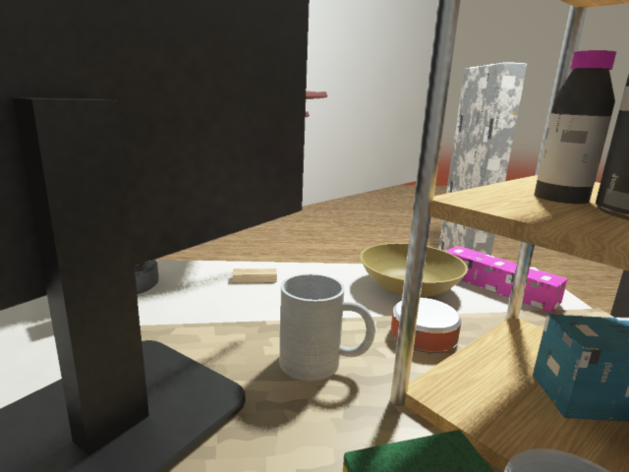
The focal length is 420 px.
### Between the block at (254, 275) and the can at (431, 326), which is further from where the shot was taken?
The block

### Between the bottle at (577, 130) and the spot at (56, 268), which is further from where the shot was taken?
The bottle at (577, 130)

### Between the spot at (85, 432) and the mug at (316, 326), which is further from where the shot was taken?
The mug at (316, 326)

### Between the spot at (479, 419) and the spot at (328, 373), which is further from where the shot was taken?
The spot at (328, 373)

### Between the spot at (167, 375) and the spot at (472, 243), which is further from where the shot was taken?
The spot at (472, 243)

